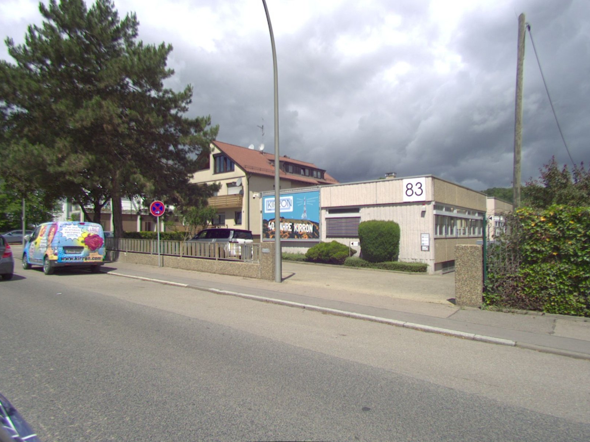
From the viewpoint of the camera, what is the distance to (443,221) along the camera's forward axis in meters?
20.7

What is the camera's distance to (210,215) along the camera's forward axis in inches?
1260

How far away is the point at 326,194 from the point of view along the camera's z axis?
75.9 feet

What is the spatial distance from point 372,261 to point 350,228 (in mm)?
2895

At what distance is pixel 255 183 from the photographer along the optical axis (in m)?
33.9

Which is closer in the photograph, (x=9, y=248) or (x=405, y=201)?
(x=9, y=248)

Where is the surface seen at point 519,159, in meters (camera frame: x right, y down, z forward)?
(5.47, -1.46, 8.98)

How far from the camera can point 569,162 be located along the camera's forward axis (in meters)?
13.7

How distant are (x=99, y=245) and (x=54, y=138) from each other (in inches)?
225

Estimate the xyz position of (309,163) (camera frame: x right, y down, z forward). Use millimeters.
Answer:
(1860, -7358, 48161)

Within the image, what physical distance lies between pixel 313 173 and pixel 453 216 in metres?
22.1

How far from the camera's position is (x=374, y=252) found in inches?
762

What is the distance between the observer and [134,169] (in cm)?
1697

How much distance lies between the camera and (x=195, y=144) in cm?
1802

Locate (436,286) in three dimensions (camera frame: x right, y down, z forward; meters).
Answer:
(4.33, 1.95, 11.26)

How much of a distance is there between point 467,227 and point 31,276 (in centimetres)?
2363

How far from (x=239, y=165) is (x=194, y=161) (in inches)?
510

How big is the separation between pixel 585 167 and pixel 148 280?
16.0 meters

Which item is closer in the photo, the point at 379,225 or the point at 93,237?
the point at 93,237

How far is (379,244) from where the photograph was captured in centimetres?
1923

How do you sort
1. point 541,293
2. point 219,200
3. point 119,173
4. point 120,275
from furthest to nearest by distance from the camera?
point 219,200 > point 119,173 > point 120,275 > point 541,293

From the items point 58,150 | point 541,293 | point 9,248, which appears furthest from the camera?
point 58,150

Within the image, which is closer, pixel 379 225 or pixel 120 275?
pixel 120 275
